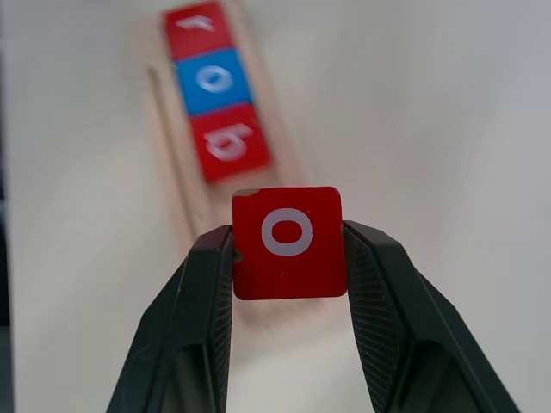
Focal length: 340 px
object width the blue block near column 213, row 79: 3.3 cm
